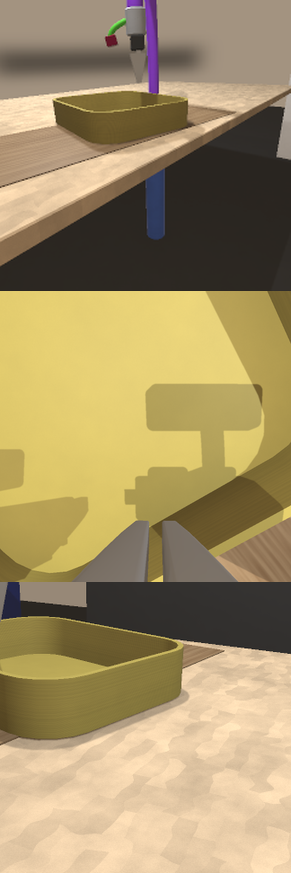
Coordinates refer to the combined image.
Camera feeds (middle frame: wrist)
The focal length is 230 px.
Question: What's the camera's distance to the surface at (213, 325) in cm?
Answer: Depth: 17.1cm.

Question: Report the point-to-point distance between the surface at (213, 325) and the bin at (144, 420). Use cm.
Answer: Just about 8.8cm.

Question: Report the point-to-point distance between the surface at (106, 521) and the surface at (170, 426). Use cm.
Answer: Roughly 10.1cm in a straight line.

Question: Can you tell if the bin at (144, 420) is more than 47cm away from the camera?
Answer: No

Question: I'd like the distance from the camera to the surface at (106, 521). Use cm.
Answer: Somewhere near 20.7cm.

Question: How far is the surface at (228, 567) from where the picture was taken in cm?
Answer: The surface at (228, 567) sits about 21.9cm away.

